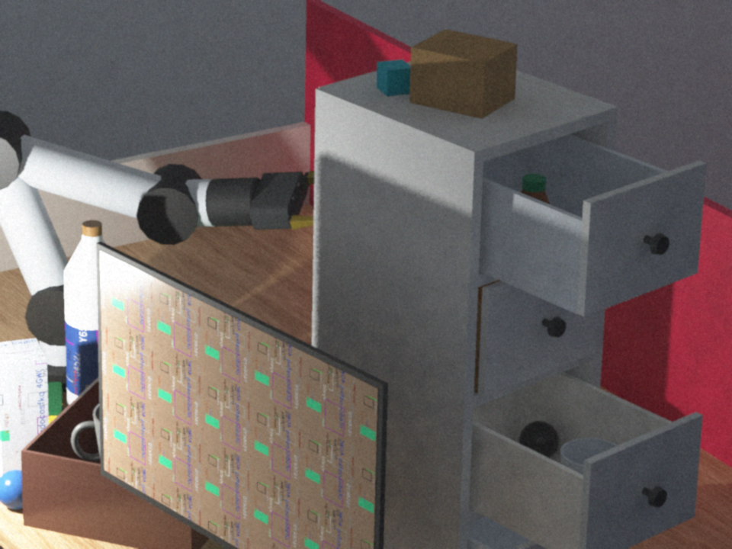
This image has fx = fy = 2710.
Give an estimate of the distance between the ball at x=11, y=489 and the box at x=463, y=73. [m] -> approximately 0.96 metres
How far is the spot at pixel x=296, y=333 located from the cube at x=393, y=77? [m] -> approximately 1.06 metres
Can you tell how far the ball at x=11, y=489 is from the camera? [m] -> approximately 3.87 metres
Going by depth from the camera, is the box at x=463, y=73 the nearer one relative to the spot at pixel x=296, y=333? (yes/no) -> yes
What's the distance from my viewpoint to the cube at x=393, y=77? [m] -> approximately 3.49 metres
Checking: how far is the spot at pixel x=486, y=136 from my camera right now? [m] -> approximately 3.37 metres
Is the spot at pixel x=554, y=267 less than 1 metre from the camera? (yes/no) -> no
